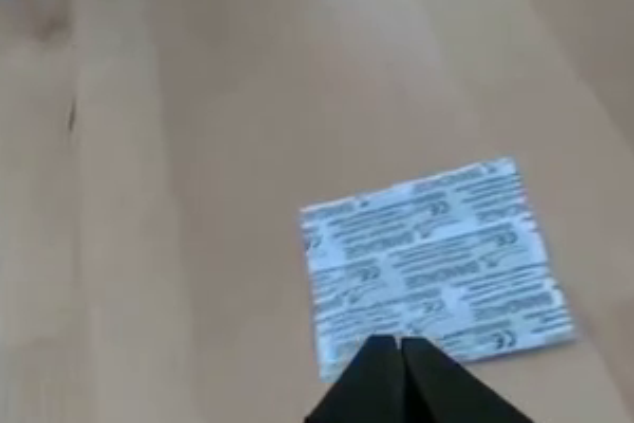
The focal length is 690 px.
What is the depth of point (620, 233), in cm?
25.0
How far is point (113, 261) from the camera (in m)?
0.31
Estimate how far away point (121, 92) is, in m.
0.37
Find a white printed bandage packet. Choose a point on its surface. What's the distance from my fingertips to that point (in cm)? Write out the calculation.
Where the fingertips would meet: at (406, 369), depth: about 10.9 cm
White printed bandage packet: at (423, 248), depth: about 26.9 cm
Forward = object depth - fingertip depth = 26.9 - 10.9 = 16.0 cm
Right of the fingertips: about 2.2 cm
Down from the fingertips: about -2.0 cm
Total distance = sqrt(forward^2 + right^2 + down^2) = sqrt(16.0^2 + 2.2^2 + (-2.0)^2) = 16.3 cm
